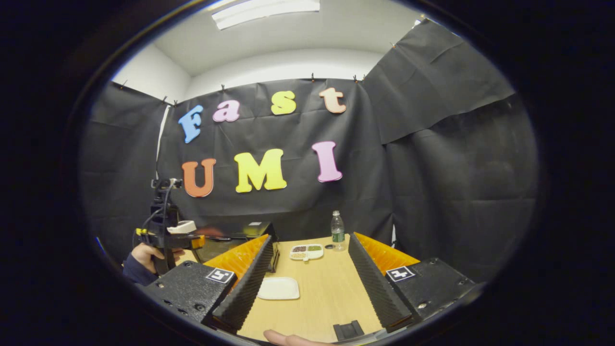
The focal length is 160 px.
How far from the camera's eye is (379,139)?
1046mm

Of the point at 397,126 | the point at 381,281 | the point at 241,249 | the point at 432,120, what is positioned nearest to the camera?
the point at 381,281

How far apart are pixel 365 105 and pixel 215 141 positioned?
1232 mm

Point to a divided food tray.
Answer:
[306, 252]

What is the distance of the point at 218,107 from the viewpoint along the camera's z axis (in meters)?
1.020

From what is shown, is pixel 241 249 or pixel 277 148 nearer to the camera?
pixel 241 249

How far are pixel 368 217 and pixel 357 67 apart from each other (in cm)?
170.0

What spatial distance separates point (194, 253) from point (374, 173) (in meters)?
1.132

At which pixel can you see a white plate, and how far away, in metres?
(279, 288), 0.385 metres

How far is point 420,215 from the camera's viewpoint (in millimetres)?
676

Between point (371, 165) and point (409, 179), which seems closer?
point (409, 179)

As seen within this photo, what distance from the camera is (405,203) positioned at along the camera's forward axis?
81.0 centimetres

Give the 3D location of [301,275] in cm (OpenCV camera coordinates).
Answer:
(-2.7, 42.5, 47.2)

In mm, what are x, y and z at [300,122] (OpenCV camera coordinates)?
(-68, -453, 1096)

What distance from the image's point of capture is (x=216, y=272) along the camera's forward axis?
6.2 centimetres

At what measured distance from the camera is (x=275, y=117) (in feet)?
3.553

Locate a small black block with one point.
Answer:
(348, 330)

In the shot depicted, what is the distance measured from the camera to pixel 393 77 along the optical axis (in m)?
0.721

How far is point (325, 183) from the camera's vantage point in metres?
1.019

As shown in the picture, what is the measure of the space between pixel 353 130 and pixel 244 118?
2.766 feet
